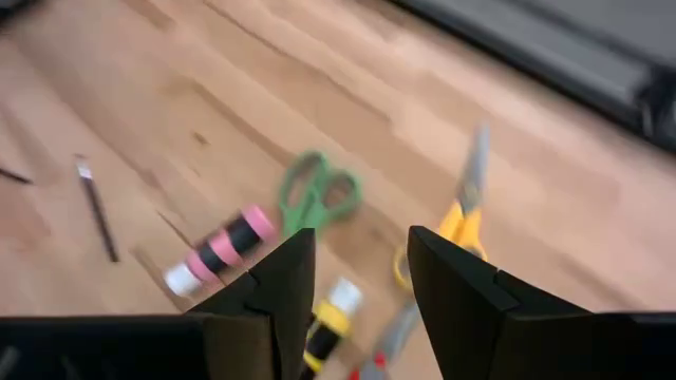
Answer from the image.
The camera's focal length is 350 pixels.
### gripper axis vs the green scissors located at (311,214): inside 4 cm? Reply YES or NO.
NO

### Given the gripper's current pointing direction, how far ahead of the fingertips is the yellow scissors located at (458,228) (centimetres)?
Ignoring sideways offset, the yellow scissors located at (458,228) is ahead of the fingertips along the tool axis by 17.7 cm.

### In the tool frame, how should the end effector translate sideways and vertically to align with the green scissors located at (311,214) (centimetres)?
To center the green scissors located at (311,214) on the tool axis, the gripper moves 3.4 cm to the left and 8.0 cm down.

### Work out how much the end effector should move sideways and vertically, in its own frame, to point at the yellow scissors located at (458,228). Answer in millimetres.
To center the yellow scissors located at (458,228) on the tool axis, the gripper moves 98 mm to the right and 84 mm down.

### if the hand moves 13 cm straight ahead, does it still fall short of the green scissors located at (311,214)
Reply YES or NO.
YES

